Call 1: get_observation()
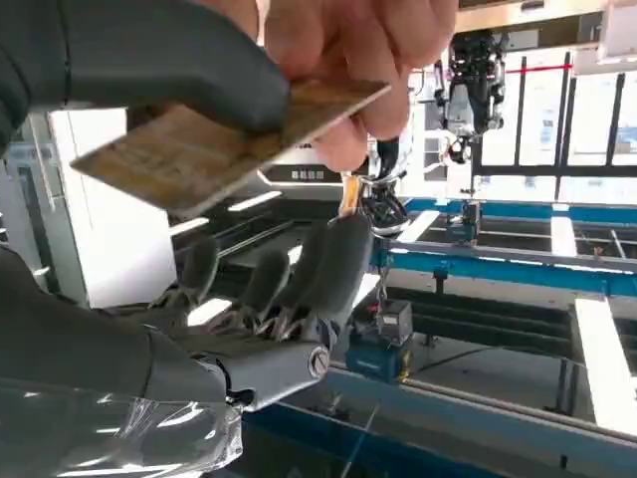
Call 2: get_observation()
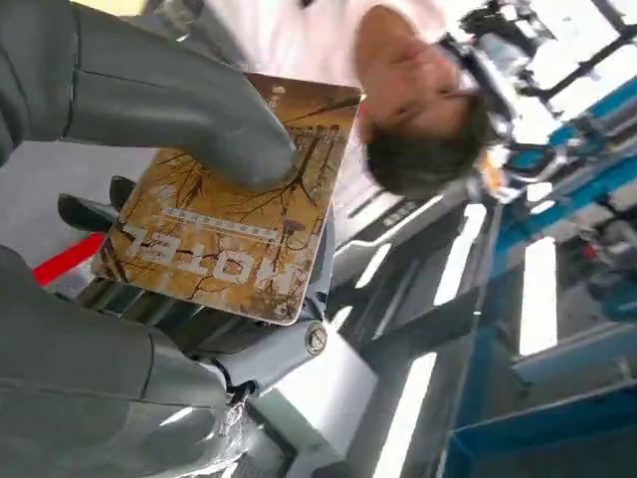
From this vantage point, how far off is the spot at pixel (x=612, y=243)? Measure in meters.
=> 1.97
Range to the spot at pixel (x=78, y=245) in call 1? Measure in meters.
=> 3.17
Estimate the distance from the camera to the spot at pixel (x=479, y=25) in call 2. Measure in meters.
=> 4.03
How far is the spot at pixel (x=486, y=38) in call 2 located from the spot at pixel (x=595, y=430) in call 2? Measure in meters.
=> 3.37
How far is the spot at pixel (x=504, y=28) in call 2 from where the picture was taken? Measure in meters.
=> 3.95
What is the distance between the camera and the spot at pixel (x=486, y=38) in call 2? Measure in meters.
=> 4.04
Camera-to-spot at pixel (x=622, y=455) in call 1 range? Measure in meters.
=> 1.83
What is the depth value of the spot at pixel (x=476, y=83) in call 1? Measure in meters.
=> 3.97
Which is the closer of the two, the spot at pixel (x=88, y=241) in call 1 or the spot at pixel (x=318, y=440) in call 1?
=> spot at pixel (x=318, y=440) in call 1
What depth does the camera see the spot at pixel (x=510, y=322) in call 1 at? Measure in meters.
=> 3.27
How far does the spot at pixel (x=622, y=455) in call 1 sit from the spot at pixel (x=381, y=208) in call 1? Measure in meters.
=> 1.42
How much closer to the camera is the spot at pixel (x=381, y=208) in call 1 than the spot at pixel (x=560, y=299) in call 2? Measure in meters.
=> 0.70
